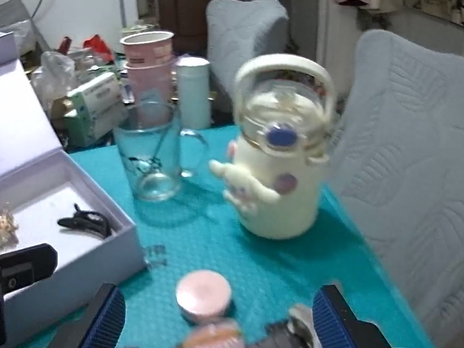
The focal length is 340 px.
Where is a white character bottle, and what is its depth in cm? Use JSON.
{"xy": [281, 153], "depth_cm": 29.2}
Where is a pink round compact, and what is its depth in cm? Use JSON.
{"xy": [203, 296], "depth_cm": 29.8}
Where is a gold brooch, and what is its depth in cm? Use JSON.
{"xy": [4, 227], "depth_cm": 36.4}
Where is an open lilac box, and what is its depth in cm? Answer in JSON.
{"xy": [127, 247], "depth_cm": 32.7}
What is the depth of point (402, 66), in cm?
45.5
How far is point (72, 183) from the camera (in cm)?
47.5
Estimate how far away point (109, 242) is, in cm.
30.9
